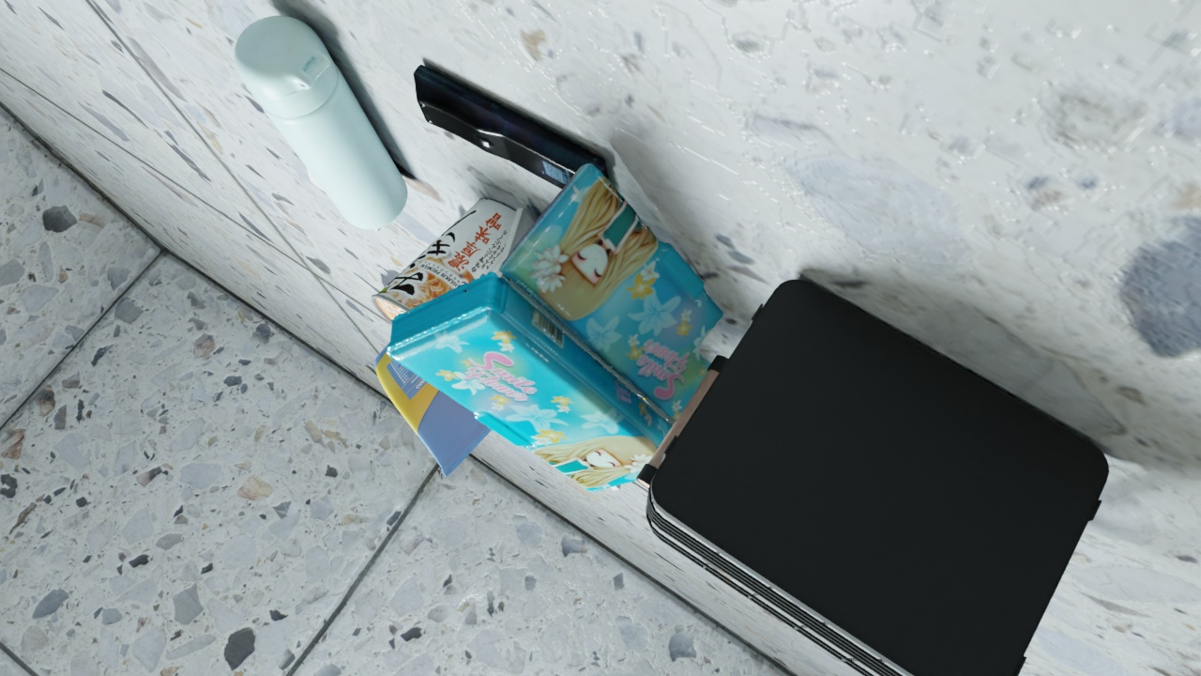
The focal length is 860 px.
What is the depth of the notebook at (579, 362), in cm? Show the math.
Opposite edges: (502, 268), (647, 459)
True span parallel to the image plane: about 19.6 cm
Span in pixels = sqrt((647 - 502)^2 + (459 - 268)^2) = 240 px
Distance from the camera = focal length * true span / span in pixels = 860 * 19.6 / 240 = 70.2 cm
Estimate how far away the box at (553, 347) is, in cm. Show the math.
Opposite edges: (486, 426), (674, 247)
True span parallel to the image plane: about 17.6 cm
Span in pixels = sqrt((674 - 486)^2 + (426 - 247)^2) = 260 px
Distance from the camera = focal length * true span / span in pixels = 860 * 17.6 / 260 = 58.2 cm
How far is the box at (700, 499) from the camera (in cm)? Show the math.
Opposite edges: (721, 374), (718, 578)
True span parallel to the image plane: about 20.2 cm
Span in pixels = sqrt((721 - 718)^2 + (578 - 374)^2) = 204 px
Distance from the camera = focal length * true span / span in pixels = 860 * 20.2 / 204 = 85.2 cm
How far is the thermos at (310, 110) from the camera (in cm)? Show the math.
Opposite edges: (255, 21), (390, 223)
True span parallel to the image plane: about 19.8 cm
Span in pixels = sqrt((390 - 255)^2 + (223 - 21)^2) = 243 px
Distance from the camera = focal length * true span / span in pixels = 860 * 19.8 / 243 = 70.1 cm
